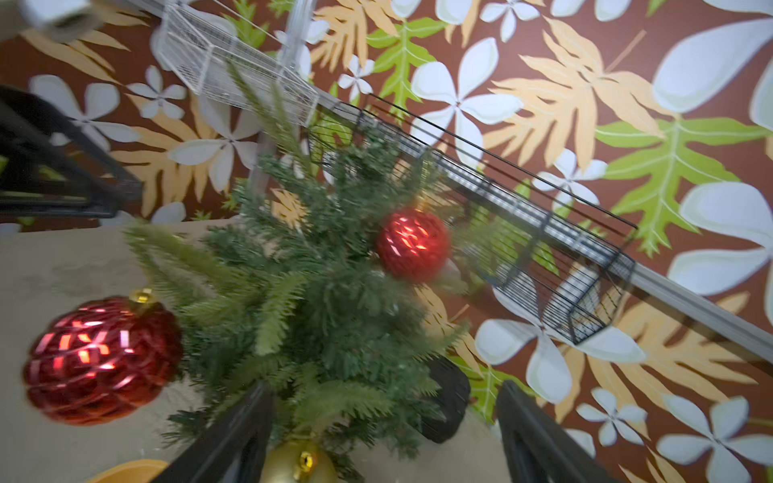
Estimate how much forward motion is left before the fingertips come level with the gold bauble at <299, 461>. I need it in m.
0.023 meters
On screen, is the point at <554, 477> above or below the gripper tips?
below
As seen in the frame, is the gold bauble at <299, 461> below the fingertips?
yes
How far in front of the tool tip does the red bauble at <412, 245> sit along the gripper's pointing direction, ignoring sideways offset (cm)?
10.1 centimeters
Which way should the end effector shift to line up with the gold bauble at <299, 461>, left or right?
left
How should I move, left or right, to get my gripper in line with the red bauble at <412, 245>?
right
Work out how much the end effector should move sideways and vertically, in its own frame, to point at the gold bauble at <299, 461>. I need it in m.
left: 0.050 meters and down: 0.088 meters
